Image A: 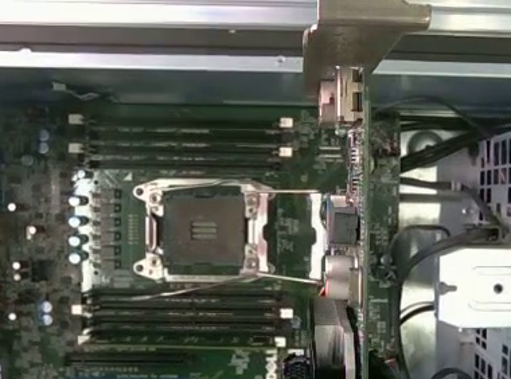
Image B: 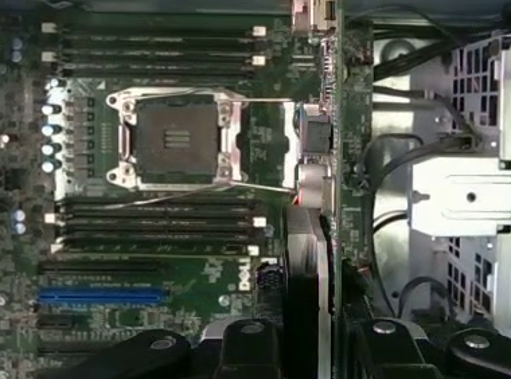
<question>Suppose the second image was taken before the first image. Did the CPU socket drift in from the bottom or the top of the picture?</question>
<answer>the top</answer>
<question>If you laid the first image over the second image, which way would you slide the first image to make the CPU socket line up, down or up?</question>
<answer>up</answer>
